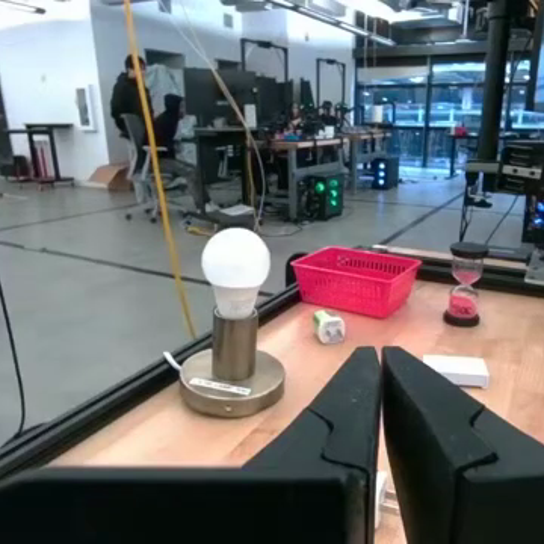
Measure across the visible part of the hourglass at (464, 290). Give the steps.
Real size ≈ 10.6 cm
Edge pixels: (460, 326), (470, 242)
Size in the image = √((470 − 460)² + (326 − 242)²) = 85 px
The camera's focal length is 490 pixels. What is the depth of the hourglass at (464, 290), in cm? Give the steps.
Depth = focal length × real size ÷ size in the image = 490 × 10.6 ÷ 85 = 61.1 cm
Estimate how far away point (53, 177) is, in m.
5.971
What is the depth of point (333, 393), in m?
0.080
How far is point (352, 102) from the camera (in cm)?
517.9
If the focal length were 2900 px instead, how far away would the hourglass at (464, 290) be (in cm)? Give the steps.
Depth = focal length × real size ÷ size in the image = 2900 × 10.6 ÷ 85 = 361.6 cm
